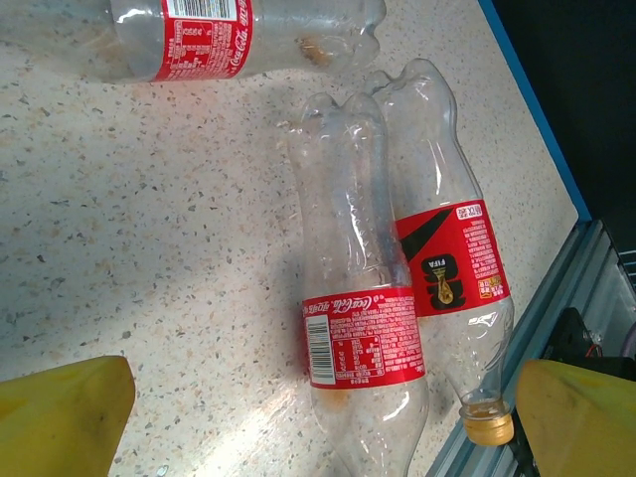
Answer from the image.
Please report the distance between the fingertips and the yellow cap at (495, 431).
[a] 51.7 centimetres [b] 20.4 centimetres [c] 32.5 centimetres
b
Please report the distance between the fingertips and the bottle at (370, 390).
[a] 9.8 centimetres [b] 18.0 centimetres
a
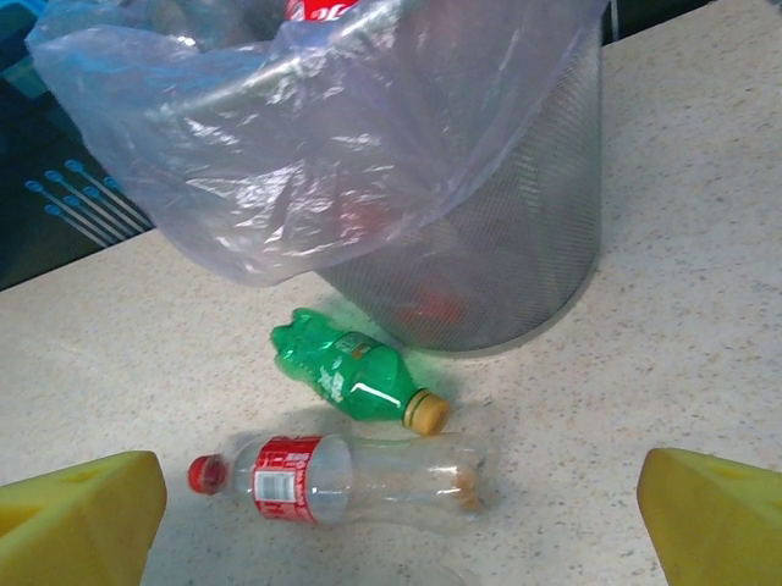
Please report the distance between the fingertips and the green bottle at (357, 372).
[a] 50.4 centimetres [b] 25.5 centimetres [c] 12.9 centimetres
b
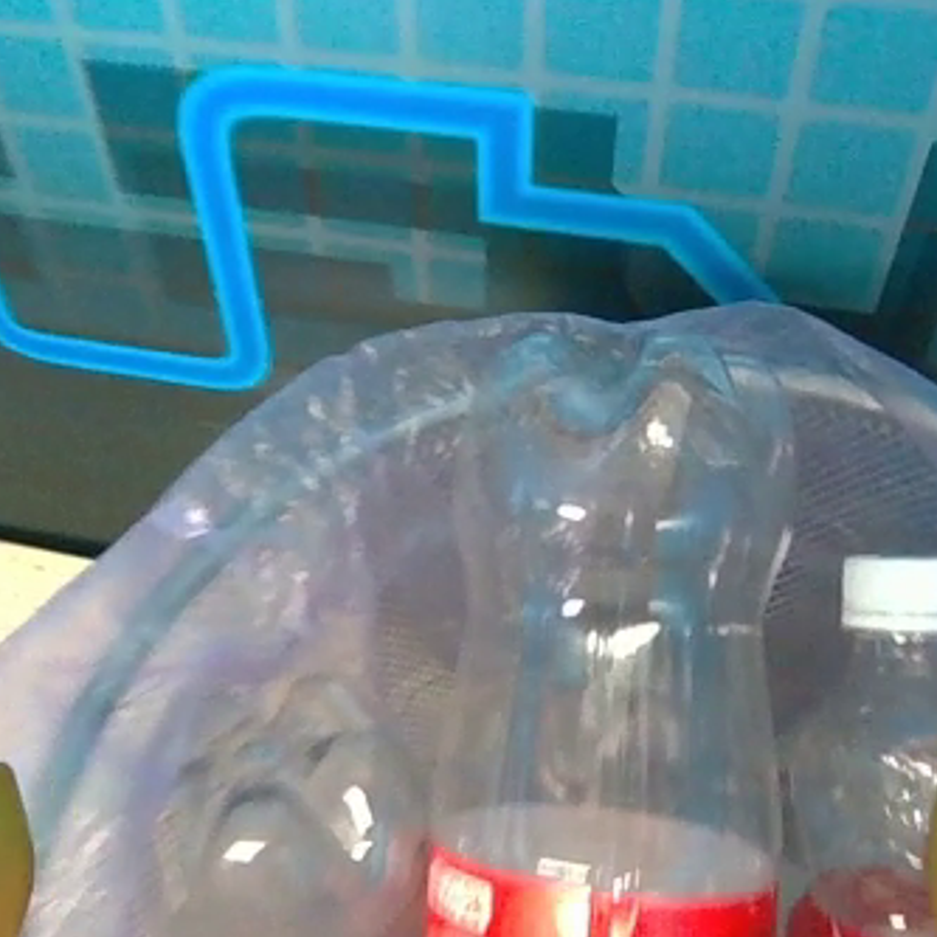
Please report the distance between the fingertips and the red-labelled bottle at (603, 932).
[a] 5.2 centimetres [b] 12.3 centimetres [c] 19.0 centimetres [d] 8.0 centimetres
b
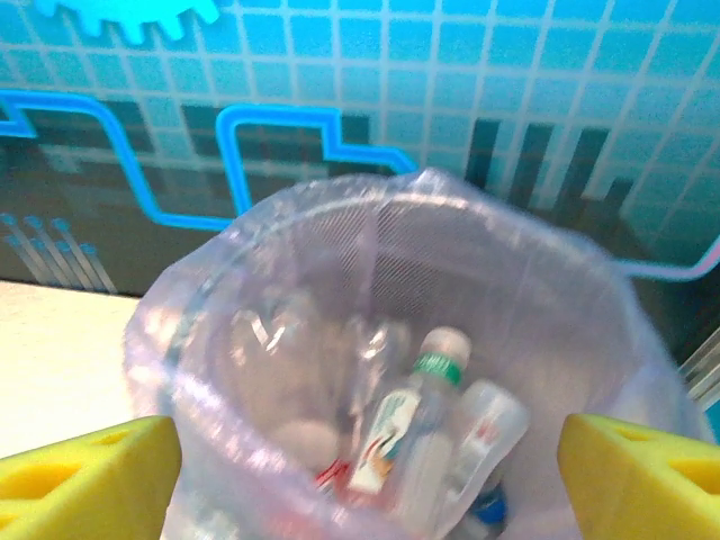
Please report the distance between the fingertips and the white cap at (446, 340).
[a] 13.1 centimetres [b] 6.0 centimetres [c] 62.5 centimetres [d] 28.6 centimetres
d
